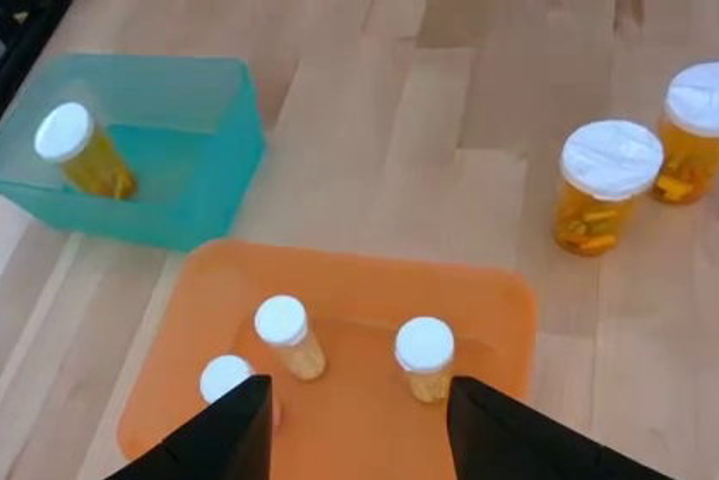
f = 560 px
[request] In which vertical direction within the image would the gripper move toward the bottle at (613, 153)?
[reply] up
[request] The round white cap at (427, 340) stays where it is. Does the teal bin at (172, 105) need to be moved left or right to reach it?
[reply] right
[request] Answer farther or closer: relative to the camera, which way must the bottle move to reach the teal bin at (172, 105)?
[reply] farther
[request] To place the round white cap at (427, 340) at the bottle, would a person move it down or up in the picture?
[reply] up
[request] Which way — left or right — should the gripper slide to avoid the bottle?
[reply] left
[request] Quick one: in the image, is the round white cap at (427, 340) down or up from the teal bin at (172, 105)?
[reply] down
[request] quick depth q: does the teal bin at (172, 105) need to go farther from the cam or closer to the cam to get to the round white cap at (427, 340)?
[reply] closer
